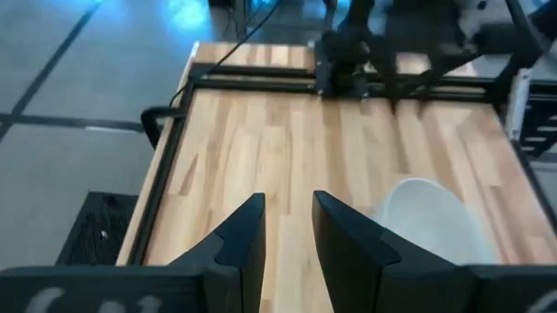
Left of the end effector or right of it, where's the white bowl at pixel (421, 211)?
(1) right
(2) left
(1)
Moving forward 60 cm along where it's aimed, does the hand stay short of the white bowl?
(1) No
(2) Yes
(1)
Up or down relative to the camera picture to get the arm pointing at the white bowl?
(1) down
(2) up
(1)
